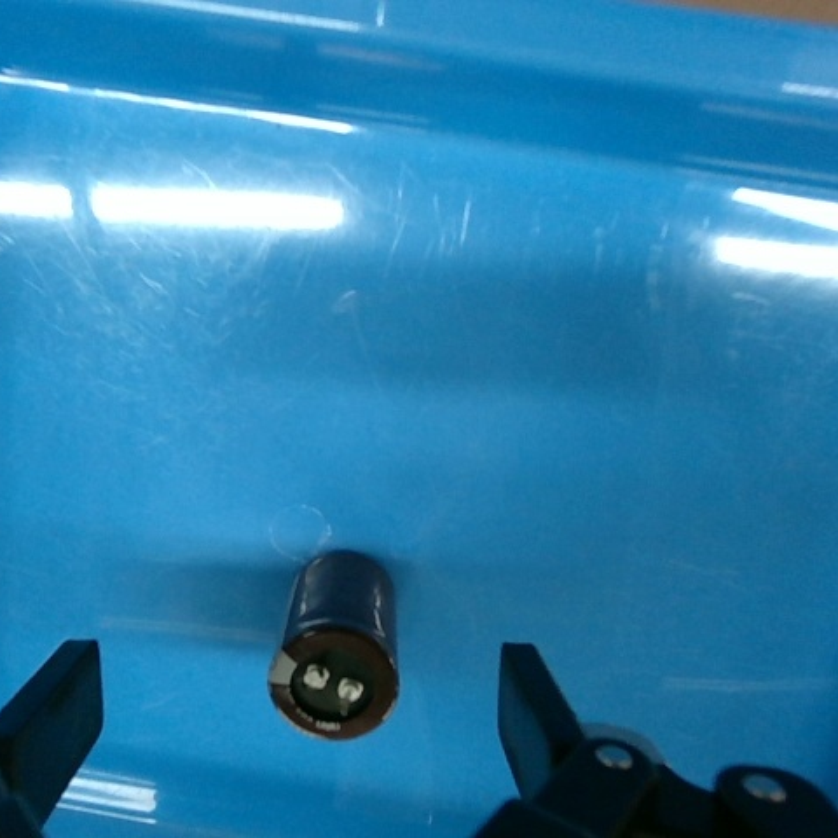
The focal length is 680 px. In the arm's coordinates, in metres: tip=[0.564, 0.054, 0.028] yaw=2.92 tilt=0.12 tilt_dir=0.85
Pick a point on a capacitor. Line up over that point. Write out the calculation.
Capacitor: pixel (341, 631)
Where the gripper would land: (299, 682)
Error right in the picture: about 0.012 m
Error up in the picture: about 0.017 m
Picture right, in the arm's axes = (cos(yaw), sin(yaw)) = (cos(2.92), sin(2.92)) = (-0.976, 0.220)
Picture up, in the arm's axes = (-sin(yaw), cos(yaw)) = (-0.220, -0.976)
Move = error right * picture right + error up * picture up = 0.012 * (-0.976, 0.220) + 0.017 * (-0.220, -0.976) = (-0.015, -0.014) m
Goal = tip + move = (0.564, 0.054) + (-0.015, -0.014) = (0.549, 0.040) m
Length of the move = sqrt((-0.015)^2 + (-0.014)^2) = 0.021 m
Lined up to begin with (within 0.02 m)? 0.021 >= 0.02, so no
